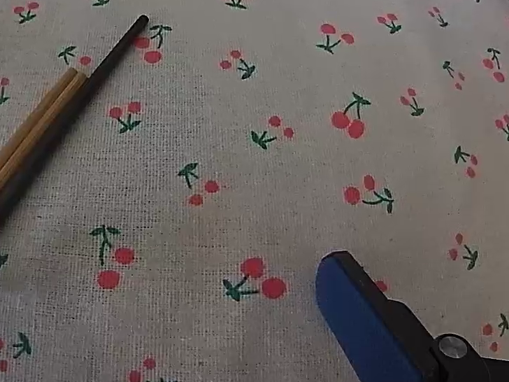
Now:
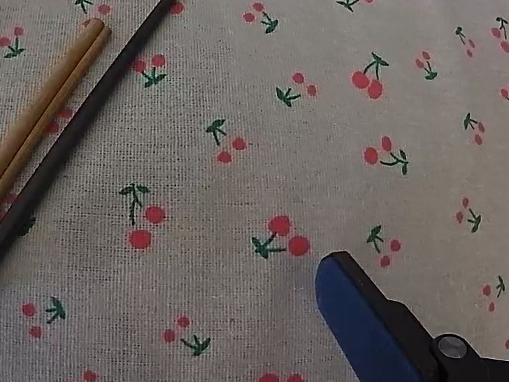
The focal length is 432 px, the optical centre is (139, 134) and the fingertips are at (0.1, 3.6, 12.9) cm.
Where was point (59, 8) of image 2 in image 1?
[43, 60]
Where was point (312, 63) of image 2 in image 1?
[290, 106]
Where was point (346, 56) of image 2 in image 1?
[326, 97]
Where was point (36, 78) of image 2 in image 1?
[17, 124]
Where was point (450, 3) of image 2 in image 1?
[437, 38]
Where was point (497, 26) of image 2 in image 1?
[489, 57]
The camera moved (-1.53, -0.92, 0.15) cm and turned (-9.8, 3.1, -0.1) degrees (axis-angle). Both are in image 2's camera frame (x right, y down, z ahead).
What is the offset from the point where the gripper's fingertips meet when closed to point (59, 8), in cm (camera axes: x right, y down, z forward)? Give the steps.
Match in image 1: (43, 60)
Lens distortion: small
Without the rotation = (43, 60) rotated by (9.8, -3.1, 0.1) degrees = (13, -21)
Parallax in x = 13 - 59 = -46 px
Pixels from centre = 13 - 139 = -126 px
Depth = (focal length × move right - pixels from centre × move ahead) / parallax = (432 × (-1.53) - (-126) × 0.15) / (-46) = (-660.96 - (-18.9)) / (-46) = -642.06 / (-46) = 14.0 cm
Right of the camera ≈ -2.7 cm
Down from the camera ≈ -4.3 cm
From the fingertips = (right, down, depth) - fingertips = (-2.7, -4.3, 14.0) - (0.1, 3.6, 12.9) = (-2.8, -7.9, 1.1) cm
Is that point where the fingertips would close? no
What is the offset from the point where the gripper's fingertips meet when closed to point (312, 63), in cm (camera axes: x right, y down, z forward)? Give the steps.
Match in image 1: (290, 106)
Lens distortion: too large to triangulate
Estimated depth ≈ 13.5 cm
Right of the camera ≈ 5.8 cm
Down from the camera ≈ -2.4 cm
From the fingertips = (right, down, depth) - fingertips = (5.8, -2.4, 13.5) - (0.1, 3.6, 12.9) = (5.7, -6.0, 0.6) cm
Is that point where the fingertips would close? no
